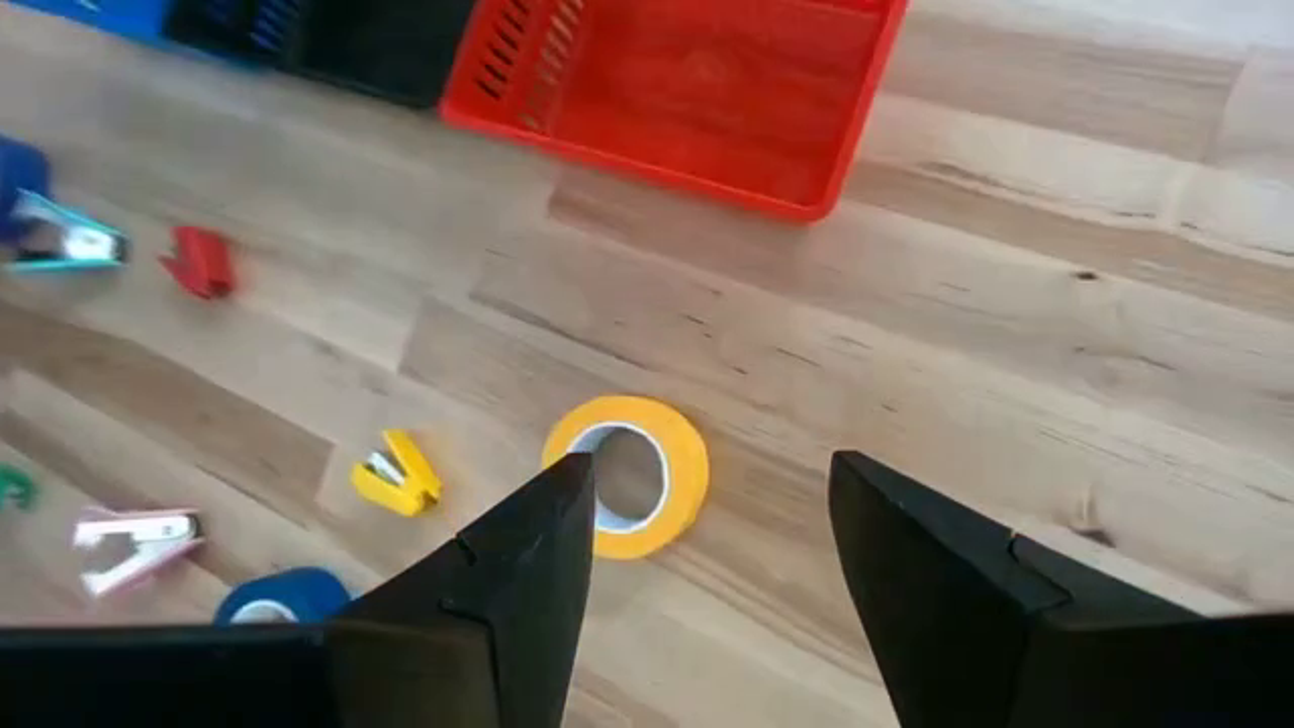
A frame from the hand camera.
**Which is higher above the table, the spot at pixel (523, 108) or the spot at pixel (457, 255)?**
Of the spot at pixel (523, 108) and the spot at pixel (457, 255), the spot at pixel (523, 108) is higher.

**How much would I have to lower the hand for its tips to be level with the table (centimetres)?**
The fingertips are 15.0 cm off the table.

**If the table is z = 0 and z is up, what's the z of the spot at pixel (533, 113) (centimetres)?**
Relative to the table, the height of the spot at pixel (533, 113) is 1.7 cm.

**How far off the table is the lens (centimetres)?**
The lens's height over the table is 25.9 cm.

